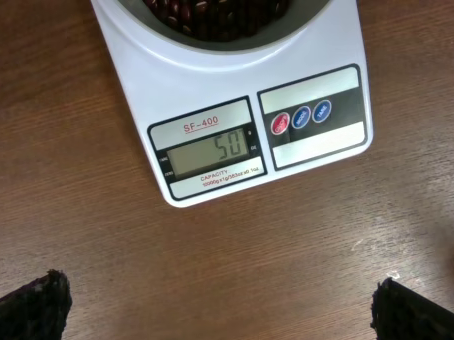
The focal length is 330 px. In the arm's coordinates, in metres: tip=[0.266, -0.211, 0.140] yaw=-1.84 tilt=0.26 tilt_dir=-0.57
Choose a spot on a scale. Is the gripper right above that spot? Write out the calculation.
Scale: at (250, 106)
Spot straight below the gripper: (211, 189)
Error right in the picture ≈ 0.025 m
Error up in the picture ≈ 0.057 m
Picture right, in the arm's axes = (cos(yaw), sin(yaw)) = (cos(-1.84), sin(-1.84)) = (-0.266, -0.964)
Picture up, in the arm's axes = (-sin(yaw), cos(yaw)) = (0.964, -0.266)
Move = error right * picture right + error up * picture up = 0.025 * (-0.266, -0.964) + 0.057 * (0.964, -0.266) = (0.048, -0.039) m
Target = tip + move = (0.266, -0.211) + (0.048, -0.039) = (0.314, -0.250) m
Length of the move = sqrt(0.048^2 + (-0.039)^2) = 0.062 m
Lined up (within 0.02 m)? 0.062 >= 0.02, so no
